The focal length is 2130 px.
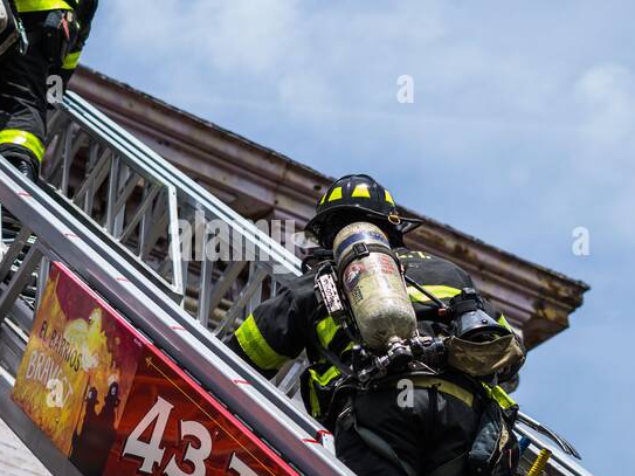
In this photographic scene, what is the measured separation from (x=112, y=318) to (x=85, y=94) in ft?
27.6

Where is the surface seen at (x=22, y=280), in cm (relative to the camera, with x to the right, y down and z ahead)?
(-120, 17, 862)

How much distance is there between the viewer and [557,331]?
19259 millimetres

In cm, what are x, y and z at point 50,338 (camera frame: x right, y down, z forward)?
(-105, 39, 830)

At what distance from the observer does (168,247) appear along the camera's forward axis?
11.2 m

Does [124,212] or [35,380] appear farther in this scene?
[124,212]

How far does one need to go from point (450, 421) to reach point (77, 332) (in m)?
1.46

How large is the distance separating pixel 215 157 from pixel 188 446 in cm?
965

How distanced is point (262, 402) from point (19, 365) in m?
1.89

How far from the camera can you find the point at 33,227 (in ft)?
28.1

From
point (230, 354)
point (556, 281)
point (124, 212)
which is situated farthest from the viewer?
point (556, 281)

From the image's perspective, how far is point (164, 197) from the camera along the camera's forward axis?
1082 cm

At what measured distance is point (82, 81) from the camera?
632 inches

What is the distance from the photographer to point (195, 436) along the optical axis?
7313 mm

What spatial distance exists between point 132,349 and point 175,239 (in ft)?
8.92

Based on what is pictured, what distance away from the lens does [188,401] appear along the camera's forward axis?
7.38m

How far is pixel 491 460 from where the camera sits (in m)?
7.89

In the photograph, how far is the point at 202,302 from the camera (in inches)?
391

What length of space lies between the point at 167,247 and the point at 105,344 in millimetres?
3957

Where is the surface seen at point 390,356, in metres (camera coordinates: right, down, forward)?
(0.27, 0.43, 7.79)

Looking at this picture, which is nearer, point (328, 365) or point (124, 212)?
point (328, 365)

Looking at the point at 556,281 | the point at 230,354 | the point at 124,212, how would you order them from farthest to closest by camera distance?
1. the point at 556,281
2. the point at 124,212
3. the point at 230,354
